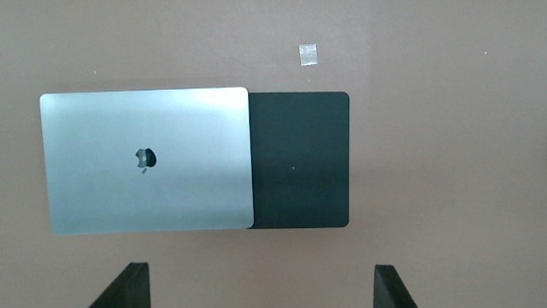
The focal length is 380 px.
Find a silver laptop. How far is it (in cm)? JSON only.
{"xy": [140, 159], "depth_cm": 55.7}
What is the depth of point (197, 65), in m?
0.557
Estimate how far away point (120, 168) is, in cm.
55.8
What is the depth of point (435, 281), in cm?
59.8
